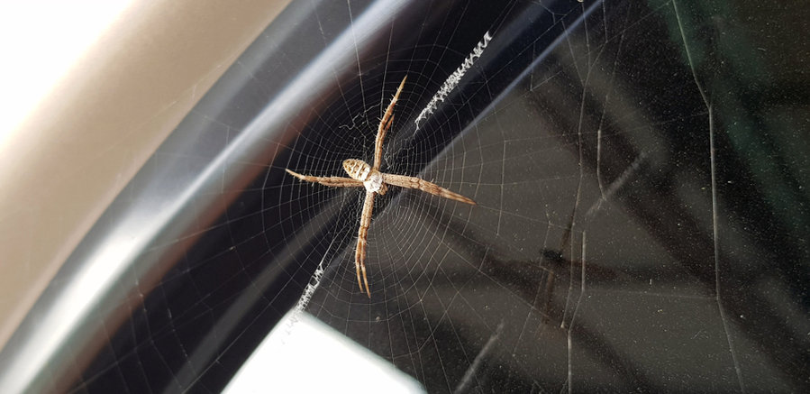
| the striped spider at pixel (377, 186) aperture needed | 0.043 m. |
